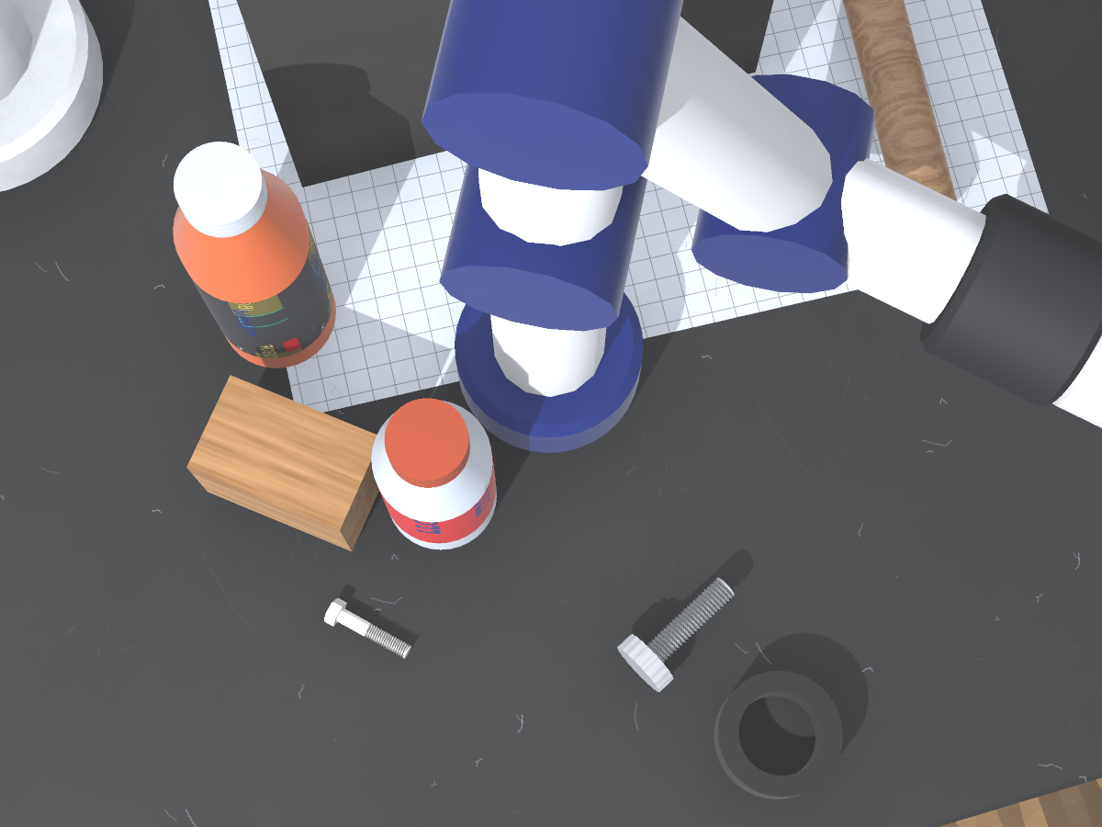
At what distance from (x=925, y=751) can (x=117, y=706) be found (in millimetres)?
319

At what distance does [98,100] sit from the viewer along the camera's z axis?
2.651 feet

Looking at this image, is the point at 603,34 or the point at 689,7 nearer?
the point at 603,34

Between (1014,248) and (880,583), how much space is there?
0.537 ft

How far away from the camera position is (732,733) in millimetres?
730

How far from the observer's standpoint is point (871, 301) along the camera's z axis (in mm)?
792

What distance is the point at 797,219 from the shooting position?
2.164 ft

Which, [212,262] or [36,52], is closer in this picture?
[212,262]

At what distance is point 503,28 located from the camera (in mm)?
448

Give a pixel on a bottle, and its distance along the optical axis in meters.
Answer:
[435, 473], 0.672 meters

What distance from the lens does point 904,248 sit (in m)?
0.673

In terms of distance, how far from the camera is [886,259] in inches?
26.58

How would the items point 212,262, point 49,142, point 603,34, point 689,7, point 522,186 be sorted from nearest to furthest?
point 603,34 → point 522,186 → point 212,262 → point 689,7 → point 49,142

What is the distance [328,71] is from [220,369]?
0.146m

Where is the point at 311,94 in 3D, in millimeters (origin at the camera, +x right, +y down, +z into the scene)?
(-90, -121, 719)

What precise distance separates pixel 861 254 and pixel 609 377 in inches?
4.73

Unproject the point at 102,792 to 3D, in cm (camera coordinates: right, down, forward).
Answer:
(-17.5, 14.8, 74.3)

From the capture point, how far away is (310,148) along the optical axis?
2.515ft
